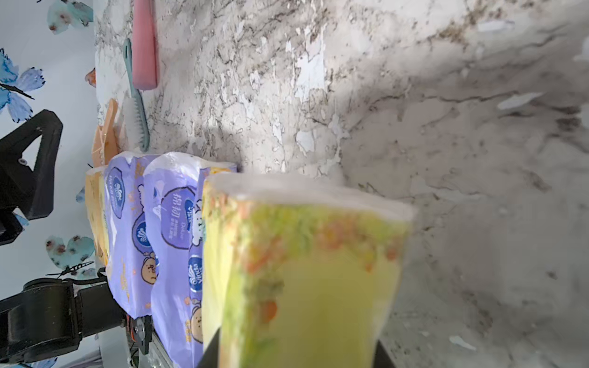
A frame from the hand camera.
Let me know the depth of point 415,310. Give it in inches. 5.5
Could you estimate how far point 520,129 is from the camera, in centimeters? 10.5
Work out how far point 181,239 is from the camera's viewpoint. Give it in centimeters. 22.6
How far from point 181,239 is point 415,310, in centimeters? 16.0
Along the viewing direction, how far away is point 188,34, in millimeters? 285
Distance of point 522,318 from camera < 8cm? No.
